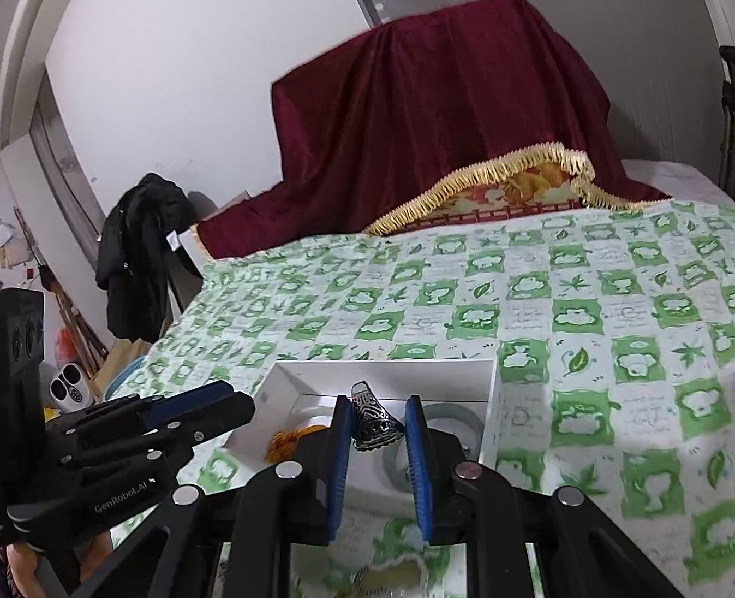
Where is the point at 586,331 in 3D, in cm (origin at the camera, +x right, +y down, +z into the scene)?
(17.3, 2.3, 22.4)

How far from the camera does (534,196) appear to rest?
404 mm

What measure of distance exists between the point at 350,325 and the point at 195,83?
0.944 meters

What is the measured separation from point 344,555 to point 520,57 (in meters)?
0.498

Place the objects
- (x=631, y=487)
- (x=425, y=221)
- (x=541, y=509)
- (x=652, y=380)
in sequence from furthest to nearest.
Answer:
(x=425, y=221) > (x=652, y=380) > (x=631, y=487) > (x=541, y=509)

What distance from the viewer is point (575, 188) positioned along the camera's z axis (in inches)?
14.02

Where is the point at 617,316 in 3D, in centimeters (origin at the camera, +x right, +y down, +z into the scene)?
(20.5, 1.0, 21.9)

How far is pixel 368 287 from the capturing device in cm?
40.9

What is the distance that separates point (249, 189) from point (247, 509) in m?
1.016

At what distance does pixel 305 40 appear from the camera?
24.00 inches

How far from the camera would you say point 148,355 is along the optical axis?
0.506 m

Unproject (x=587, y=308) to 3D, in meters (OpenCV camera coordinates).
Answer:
(0.187, 0.005, 0.241)

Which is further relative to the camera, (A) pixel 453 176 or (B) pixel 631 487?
(A) pixel 453 176

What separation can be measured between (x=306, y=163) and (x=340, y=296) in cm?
21.0

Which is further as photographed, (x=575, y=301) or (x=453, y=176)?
(x=453, y=176)

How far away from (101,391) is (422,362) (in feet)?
4.824

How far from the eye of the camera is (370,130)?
0.412 meters

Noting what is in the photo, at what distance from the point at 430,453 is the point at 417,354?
0.202 meters

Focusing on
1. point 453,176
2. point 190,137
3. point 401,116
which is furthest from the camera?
point 190,137

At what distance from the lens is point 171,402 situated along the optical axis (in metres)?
0.171

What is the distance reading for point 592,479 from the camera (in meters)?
0.140

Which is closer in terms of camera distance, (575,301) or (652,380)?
(652,380)

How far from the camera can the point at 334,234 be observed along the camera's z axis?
0.534m
